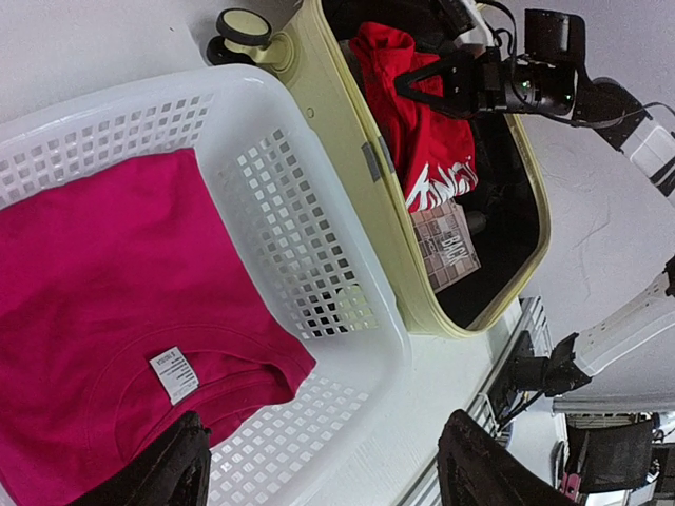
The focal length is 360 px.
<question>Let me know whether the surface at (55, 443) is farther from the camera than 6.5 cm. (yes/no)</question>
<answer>yes</answer>
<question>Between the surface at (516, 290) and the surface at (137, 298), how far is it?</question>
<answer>39.6 cm</answer>
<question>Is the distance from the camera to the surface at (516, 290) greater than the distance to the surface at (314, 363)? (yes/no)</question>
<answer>yes</answer>
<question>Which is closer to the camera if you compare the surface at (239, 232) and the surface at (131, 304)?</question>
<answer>the surface at (131, 304)</answer>
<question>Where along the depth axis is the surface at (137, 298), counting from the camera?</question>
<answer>22.3 cm</answer>
